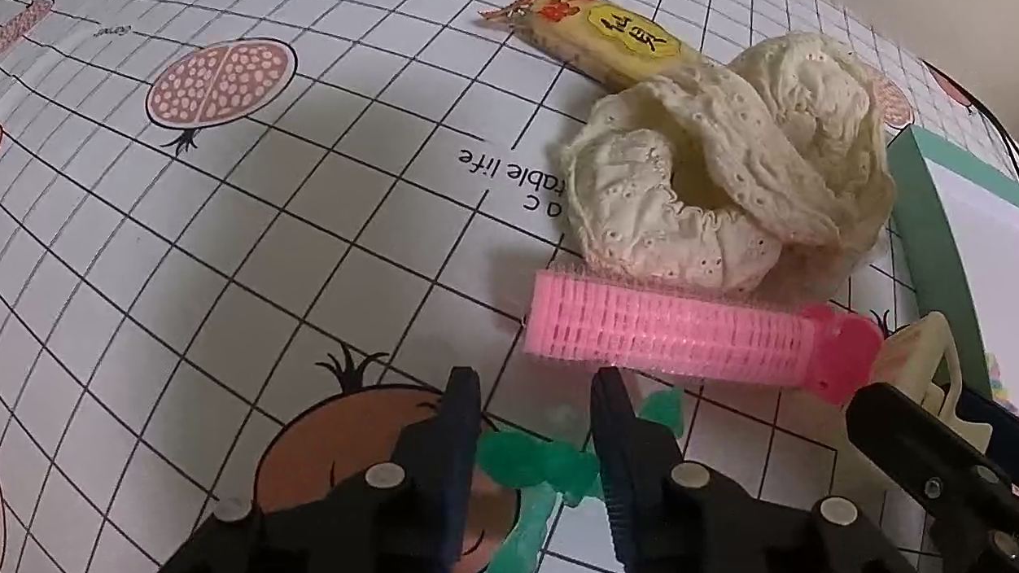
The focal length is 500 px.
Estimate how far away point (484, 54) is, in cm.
20.3
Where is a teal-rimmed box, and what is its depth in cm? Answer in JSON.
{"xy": [937, 266], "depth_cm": 16.5}
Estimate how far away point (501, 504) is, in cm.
11.7
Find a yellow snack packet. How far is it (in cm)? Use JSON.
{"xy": [615, 46], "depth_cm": 18.3}
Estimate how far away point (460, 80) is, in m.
0.192
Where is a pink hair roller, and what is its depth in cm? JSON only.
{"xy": [824, 351], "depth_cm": 12.1}
